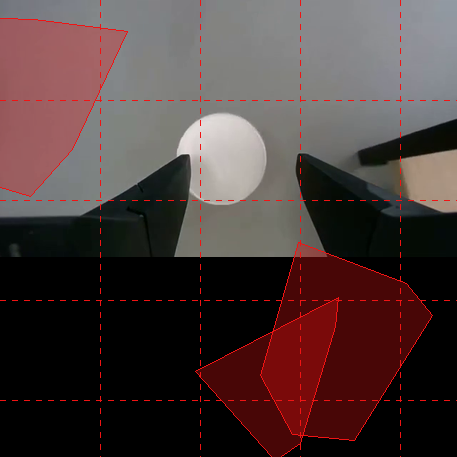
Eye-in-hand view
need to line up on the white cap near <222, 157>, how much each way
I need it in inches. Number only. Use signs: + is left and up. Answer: +0.5, +0.1
